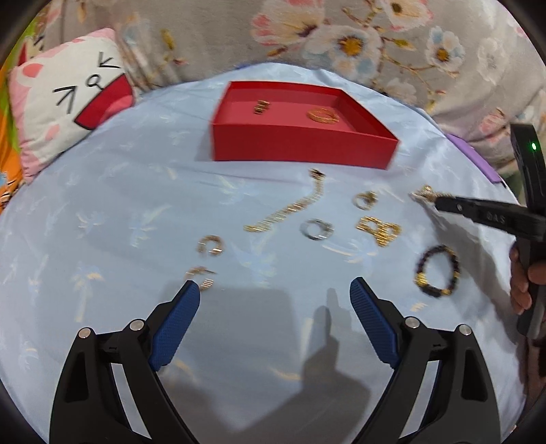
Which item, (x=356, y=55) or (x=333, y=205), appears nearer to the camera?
(x=333, y=205)

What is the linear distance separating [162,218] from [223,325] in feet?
0.357

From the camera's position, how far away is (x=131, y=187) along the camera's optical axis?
7.62 inches

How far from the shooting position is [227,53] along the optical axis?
1.334ft

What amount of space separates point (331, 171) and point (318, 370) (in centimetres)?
20.9

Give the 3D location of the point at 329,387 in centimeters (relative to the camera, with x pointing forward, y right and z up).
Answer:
(9.4, 3.4, -9.9)

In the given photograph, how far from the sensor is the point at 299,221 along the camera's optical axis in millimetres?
182

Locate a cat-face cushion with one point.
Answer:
[68, 99]

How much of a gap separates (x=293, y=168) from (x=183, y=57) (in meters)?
0.476

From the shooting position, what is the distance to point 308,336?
0.384 ft

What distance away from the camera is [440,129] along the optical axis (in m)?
0.483

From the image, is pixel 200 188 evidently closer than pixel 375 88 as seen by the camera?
Yes

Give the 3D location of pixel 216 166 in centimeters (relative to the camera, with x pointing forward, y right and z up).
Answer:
(23.0, -6.5, 6.4)

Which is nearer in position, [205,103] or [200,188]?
[200,188]

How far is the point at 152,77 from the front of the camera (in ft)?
1.366

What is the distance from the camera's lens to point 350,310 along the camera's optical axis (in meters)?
0.129

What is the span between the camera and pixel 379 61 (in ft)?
1.319

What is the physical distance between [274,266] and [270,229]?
0.117 ft
